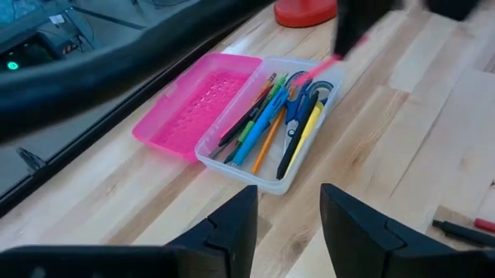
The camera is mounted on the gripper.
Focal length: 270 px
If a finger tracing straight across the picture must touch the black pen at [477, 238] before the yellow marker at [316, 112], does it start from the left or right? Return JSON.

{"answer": "right"}

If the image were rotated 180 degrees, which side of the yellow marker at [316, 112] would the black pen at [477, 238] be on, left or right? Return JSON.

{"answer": "left"}

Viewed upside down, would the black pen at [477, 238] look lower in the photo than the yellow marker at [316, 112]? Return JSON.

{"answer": "no"}

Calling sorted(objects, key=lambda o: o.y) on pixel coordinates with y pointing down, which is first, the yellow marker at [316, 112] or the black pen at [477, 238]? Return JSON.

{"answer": "the yellow marker"}

